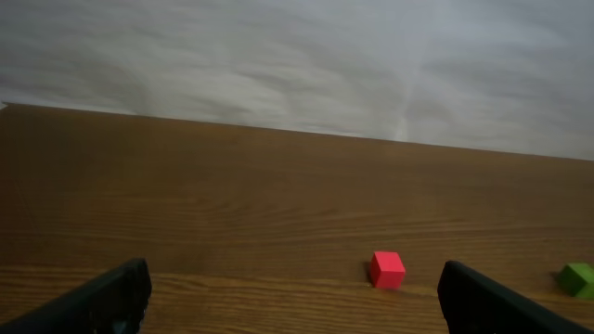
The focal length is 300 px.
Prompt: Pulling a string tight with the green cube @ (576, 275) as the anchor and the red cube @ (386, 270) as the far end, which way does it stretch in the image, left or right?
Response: left

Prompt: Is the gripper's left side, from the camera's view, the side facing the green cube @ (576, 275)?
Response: no

